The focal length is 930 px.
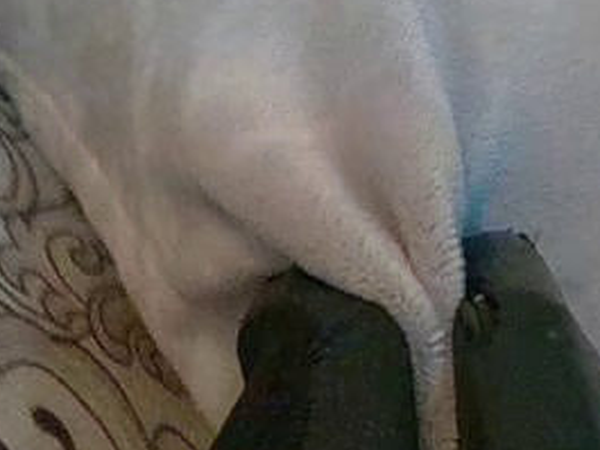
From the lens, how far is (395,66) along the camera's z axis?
98 millimetres

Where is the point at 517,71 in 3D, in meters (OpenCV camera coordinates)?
(0.027, -0.019, 0.113)

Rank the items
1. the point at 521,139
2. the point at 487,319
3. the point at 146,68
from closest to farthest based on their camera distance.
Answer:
the point at 487,319
the point at 521,139
the point at 146,68

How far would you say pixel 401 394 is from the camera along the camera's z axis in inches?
2.82

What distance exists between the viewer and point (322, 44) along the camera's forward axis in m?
0.106

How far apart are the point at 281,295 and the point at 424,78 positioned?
2.9 cm

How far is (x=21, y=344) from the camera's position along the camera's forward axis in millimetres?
175

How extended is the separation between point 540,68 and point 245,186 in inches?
1.68

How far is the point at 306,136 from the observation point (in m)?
0.095

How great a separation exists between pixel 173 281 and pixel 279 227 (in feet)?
0.160

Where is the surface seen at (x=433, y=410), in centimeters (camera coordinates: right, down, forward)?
(1.1, 1.5, 7.7)

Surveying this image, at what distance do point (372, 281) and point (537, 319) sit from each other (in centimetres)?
1.5

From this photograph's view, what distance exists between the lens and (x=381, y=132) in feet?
0.302

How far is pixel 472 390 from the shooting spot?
7.0 cm

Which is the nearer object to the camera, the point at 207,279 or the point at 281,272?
the point at 281,272

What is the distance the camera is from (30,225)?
8.11 inches

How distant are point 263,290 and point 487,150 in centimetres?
3.7

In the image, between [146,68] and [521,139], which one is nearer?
[521,139]

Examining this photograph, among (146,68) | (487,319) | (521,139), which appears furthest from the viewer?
(146,68)

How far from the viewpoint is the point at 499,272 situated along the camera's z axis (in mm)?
81

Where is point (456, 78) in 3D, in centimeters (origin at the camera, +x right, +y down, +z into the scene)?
(1.9, -1.8, 11.2)

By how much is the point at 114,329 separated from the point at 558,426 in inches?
5.86
